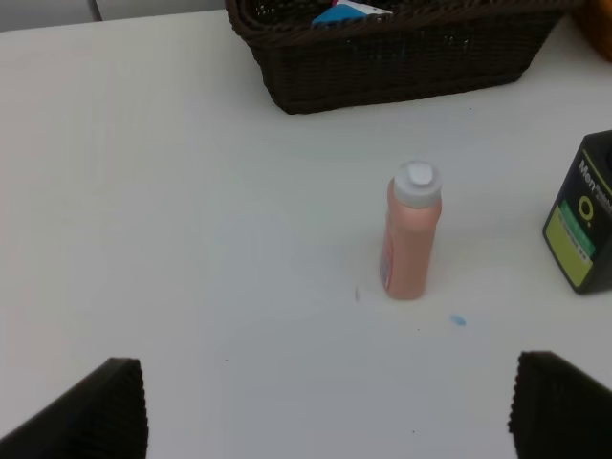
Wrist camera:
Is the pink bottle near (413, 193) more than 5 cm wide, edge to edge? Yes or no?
no
